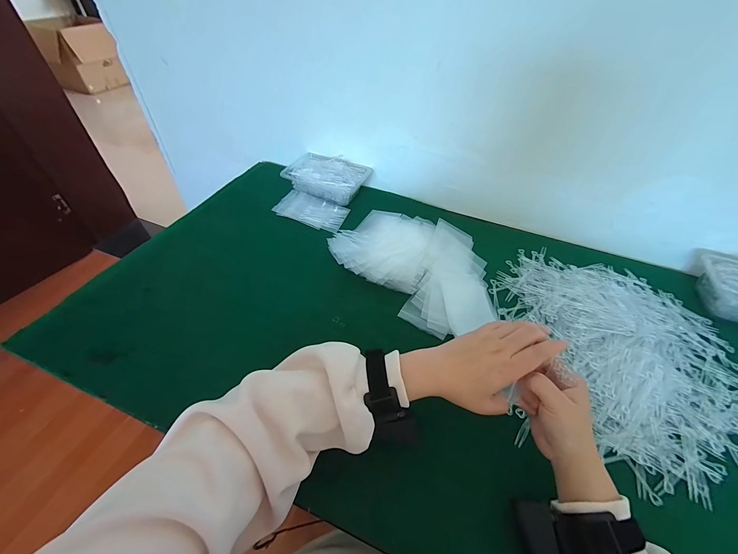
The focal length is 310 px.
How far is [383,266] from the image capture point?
1.766ft

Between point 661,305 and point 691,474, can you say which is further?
point 661,305

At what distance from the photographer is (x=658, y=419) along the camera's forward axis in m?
0.39

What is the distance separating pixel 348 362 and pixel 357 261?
0.816ft

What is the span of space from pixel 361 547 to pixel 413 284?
407mm

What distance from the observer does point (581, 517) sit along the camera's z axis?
0.940 feet

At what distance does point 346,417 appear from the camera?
12.14 inches

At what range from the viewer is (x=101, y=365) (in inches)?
17.07

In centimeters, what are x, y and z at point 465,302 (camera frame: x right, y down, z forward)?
(16.1, 4.3, 52.2)

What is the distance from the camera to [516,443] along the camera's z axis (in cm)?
38.8

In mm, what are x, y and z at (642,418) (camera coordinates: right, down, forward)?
(344, 178, 392)

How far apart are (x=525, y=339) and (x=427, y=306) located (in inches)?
7.27

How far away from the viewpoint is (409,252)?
0.56 m

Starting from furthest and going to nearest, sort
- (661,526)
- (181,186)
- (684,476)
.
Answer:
(181,186), (661,526), (684,476)

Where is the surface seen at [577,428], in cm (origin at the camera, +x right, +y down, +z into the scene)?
(20.6, 15.0, 30.9)

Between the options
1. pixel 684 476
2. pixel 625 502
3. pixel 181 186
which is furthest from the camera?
pixel 181 186

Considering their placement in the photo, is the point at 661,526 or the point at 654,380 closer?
the point at 654,380

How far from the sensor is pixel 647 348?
1.501 feet

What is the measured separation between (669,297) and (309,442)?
0.65 m

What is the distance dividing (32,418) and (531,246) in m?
1.63

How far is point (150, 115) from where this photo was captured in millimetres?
841

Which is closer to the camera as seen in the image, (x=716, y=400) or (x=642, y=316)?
(x=716, y=400)

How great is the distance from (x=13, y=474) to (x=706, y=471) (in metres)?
1.66
